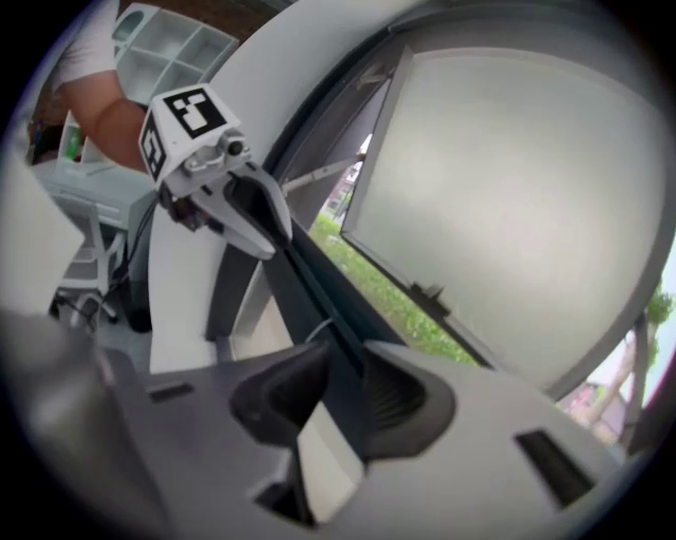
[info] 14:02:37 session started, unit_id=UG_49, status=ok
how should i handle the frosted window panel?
move it gently, don't force it
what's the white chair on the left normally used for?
sitting on
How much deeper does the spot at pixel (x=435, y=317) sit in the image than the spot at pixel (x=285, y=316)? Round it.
12 cm.
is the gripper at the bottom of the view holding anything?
it doesn't look like it's gripping any loose object, its jaws are open near the window frame.
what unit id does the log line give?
the unit id in the log is UG_49.
